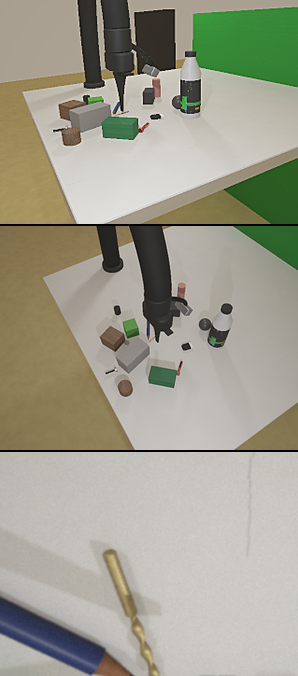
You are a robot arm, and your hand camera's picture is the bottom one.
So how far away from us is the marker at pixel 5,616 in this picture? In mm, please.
134 millimeters

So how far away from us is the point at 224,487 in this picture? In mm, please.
111 millimeters

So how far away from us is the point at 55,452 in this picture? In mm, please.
115 millimeters

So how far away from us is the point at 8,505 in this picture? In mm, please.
125 millimeters

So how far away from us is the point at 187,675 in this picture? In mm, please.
148 millimeters

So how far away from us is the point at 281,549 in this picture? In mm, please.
117 millimeters

